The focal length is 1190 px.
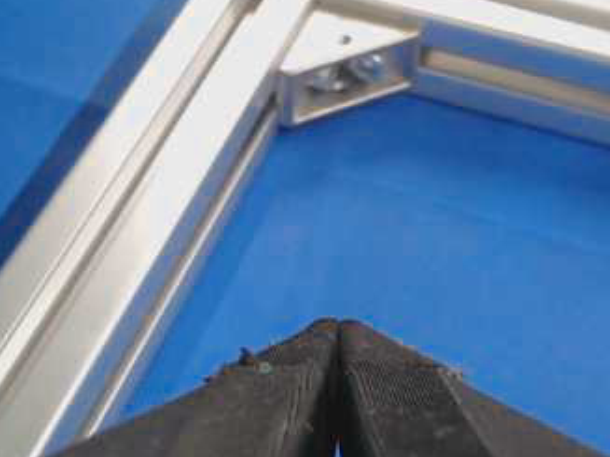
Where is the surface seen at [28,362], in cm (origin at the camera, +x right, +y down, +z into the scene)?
(-5.5, 2.7, 23.6)

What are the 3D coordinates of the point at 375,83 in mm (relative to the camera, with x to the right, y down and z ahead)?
(19, -38, 315)

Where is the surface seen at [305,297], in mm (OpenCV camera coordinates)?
(0, 16, 279)

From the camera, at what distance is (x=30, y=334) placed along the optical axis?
0.236 m

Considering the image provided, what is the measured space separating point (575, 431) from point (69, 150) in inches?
5.76

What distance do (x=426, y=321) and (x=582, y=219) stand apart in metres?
0.054

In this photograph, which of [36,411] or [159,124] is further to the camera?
[159,124]

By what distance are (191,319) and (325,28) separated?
3.42 inches

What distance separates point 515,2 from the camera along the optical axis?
1.036ft

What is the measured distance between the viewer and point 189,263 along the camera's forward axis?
0.272 metres

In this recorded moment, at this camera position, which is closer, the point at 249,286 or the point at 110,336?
the point at 110,336

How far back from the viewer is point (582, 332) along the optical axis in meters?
0.275

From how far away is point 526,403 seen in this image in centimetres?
26.1

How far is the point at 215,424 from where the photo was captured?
0.326ft

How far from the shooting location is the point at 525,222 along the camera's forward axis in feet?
0.978

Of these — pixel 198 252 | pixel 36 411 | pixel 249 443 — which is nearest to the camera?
pixel 249 443

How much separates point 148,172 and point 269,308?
4.2 centimetres

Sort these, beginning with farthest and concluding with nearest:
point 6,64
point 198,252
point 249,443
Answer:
point 6,64
point 198,252
point 249,443

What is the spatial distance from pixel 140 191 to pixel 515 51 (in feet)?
0.346

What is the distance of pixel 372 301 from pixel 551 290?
0.143 ft

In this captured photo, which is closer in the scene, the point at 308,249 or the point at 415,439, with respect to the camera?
the point at 415,439

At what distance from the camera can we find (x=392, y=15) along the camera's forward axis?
1.015 feet

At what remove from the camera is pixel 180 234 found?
260 mm
